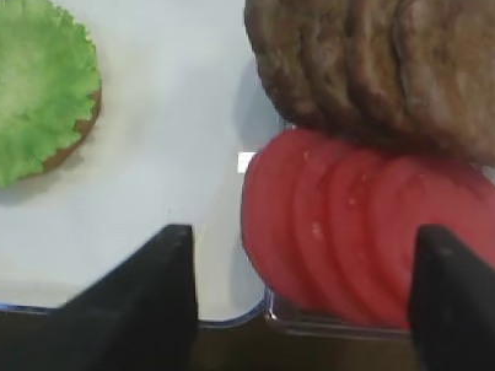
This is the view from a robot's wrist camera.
[request] Would a gripper entering from the left border of the photo reach the patties sooner than one entering from the right border?
[A] yes
[B] no
[reply] [B] no
[request] Compared with the spot now at the image centre, does the patties slip out of the picture later or earlier when the camera turns left?
[A] earlier
[B] later
[reply] [A] earlier
